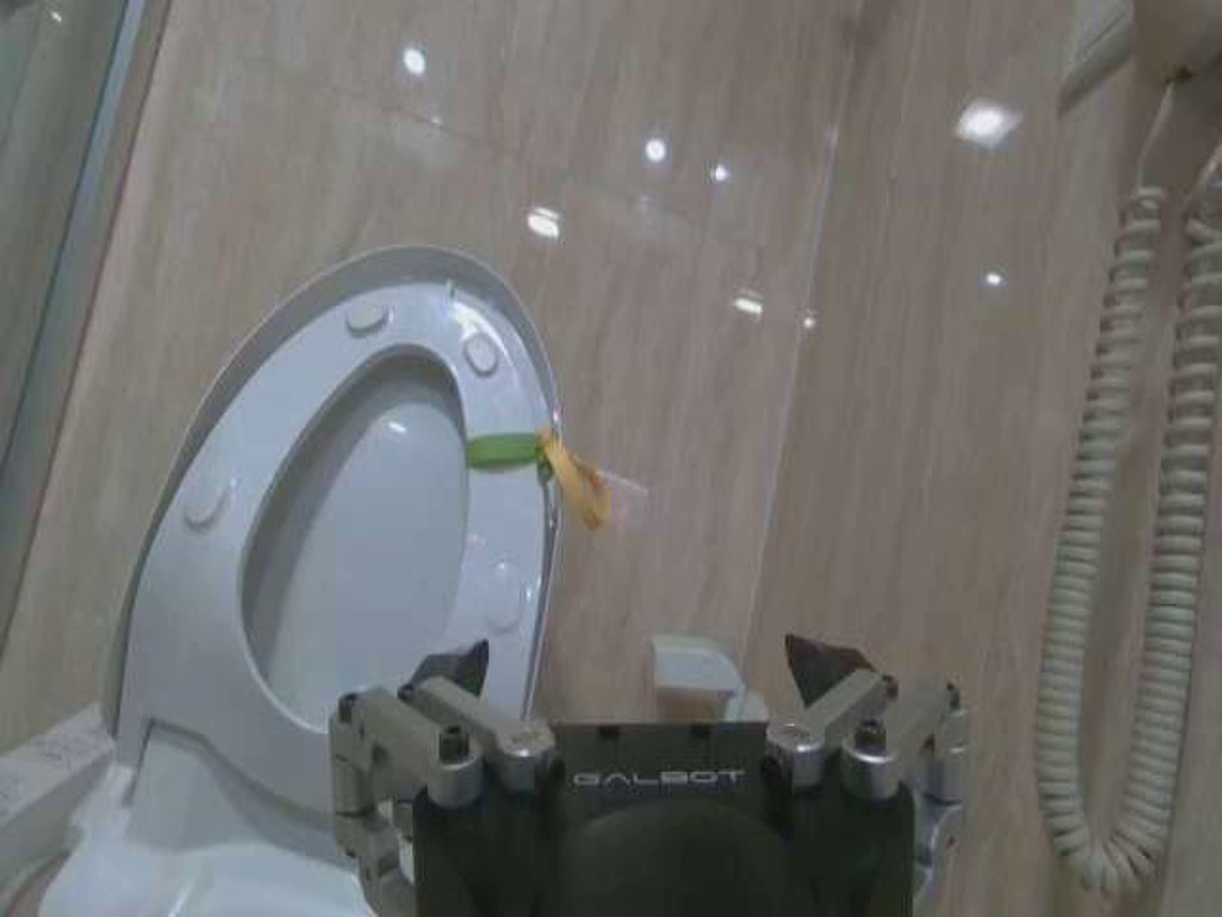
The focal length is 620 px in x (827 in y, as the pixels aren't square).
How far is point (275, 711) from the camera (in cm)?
57.3
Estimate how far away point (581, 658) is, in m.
0.960
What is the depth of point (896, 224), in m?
0.722
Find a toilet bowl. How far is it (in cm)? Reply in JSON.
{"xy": [329, 545], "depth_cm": 65.3}
